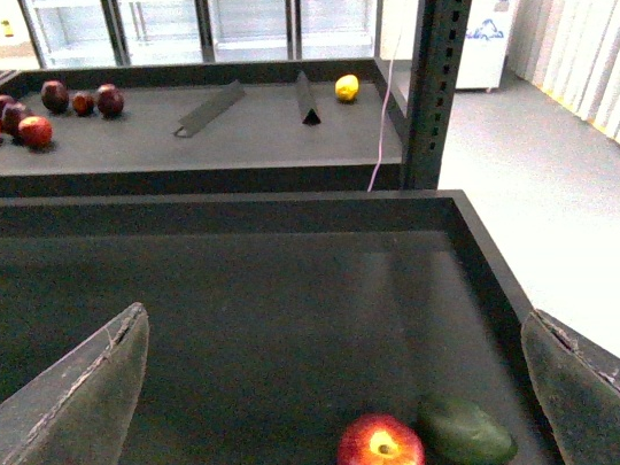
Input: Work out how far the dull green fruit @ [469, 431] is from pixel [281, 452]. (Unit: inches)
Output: About 7.6 inches
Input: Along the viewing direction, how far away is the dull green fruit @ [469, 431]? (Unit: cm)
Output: About 45.3 centimetres
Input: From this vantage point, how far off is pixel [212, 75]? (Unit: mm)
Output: About 1467 millimetres
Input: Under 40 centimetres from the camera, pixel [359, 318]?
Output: No
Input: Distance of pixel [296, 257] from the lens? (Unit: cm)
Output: About 76.2 centimetres
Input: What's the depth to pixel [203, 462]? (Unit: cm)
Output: About 48.0 centimetres
